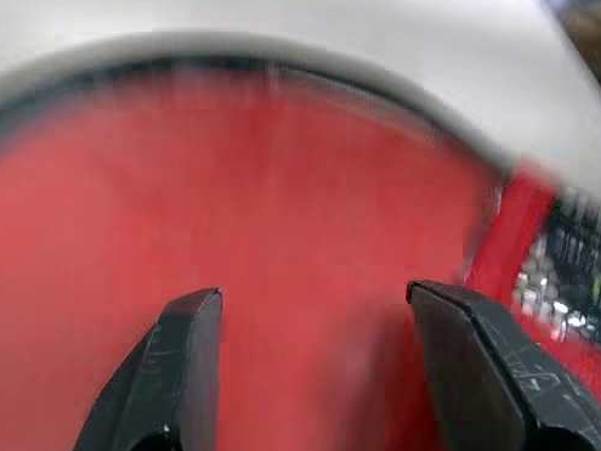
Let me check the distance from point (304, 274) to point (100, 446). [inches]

2.7

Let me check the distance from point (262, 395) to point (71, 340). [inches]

1.7

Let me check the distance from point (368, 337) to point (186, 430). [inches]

2.2

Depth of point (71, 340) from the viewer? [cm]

9.7

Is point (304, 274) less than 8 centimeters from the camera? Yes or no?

no

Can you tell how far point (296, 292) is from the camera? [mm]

114

